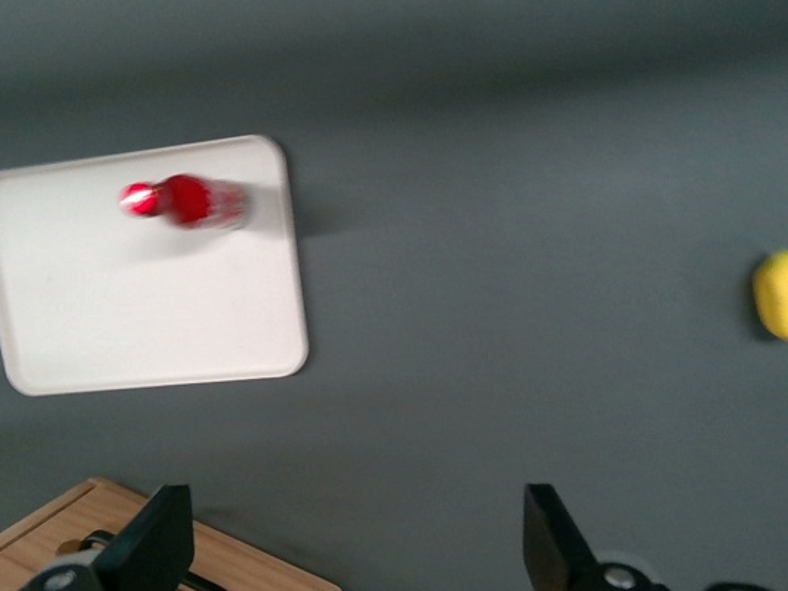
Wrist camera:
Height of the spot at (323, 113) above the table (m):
0.000
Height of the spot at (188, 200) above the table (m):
0.129
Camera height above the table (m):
0.601
